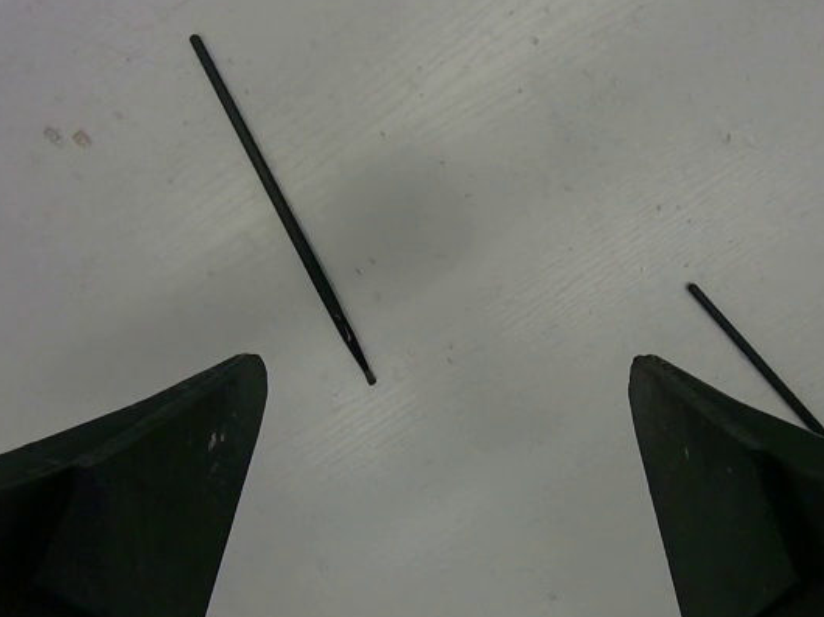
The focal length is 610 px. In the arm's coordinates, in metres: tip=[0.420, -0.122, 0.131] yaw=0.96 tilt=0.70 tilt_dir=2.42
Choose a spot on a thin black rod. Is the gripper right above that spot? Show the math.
Thin black rod: at (280, 202)
Spot straight below the gripper: (429, 284)
Error right in the picture: about -0.063 m
Error up in the picture: about 0.038 m
Picture right, in the arm's axes = (cos(yaw), sin(yaw)) = (cos(0.96), sin(0.96)) = (0.574, 0.819)
Picture up, in the arm's axes = (-sin(yaw), cos(yaw)) = (-0.819, 0.574)
Move = error right * picture right + error up * picture up = -0.063 * (0.574, 0.819) + 0.038 * (-0.819, 0.574) = (-0.067, -0.030) m
New position = tip + move = (0.420, -0.122) + (-0.067, -0.030) = (0.353, -0.152) m
Distance to move = sqrt((-0.067)^2 + (-0.030)^2) = 0.073 m
Lined up (within 0.02 m)? 0.073 >= 0.02, so no
